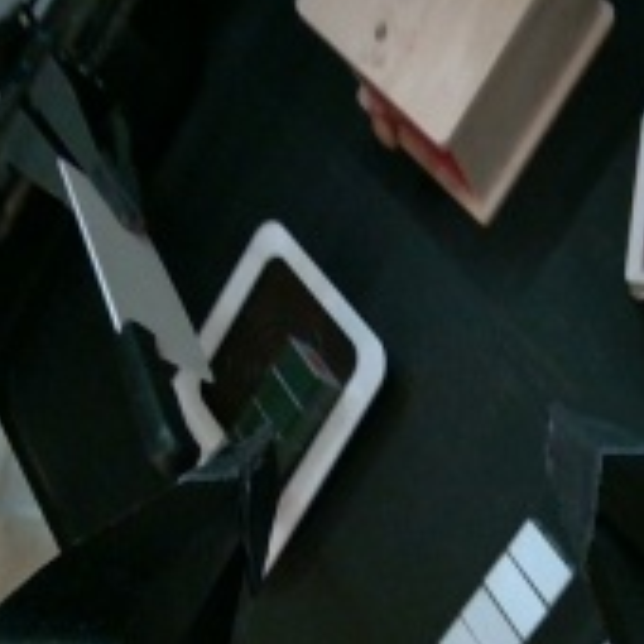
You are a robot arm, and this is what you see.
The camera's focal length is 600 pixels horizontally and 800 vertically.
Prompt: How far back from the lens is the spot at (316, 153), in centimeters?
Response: Estimated at 54.5 cm.

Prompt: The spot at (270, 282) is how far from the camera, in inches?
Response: It's 20.0 in away.

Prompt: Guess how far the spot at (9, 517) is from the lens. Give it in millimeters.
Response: Around 1665 mm.

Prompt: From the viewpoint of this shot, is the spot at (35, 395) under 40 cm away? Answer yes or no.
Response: No.

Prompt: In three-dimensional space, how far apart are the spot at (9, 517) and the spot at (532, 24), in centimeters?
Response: 170.4 cm or so.

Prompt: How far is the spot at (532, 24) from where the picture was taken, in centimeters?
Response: It's 37.1 cm away.

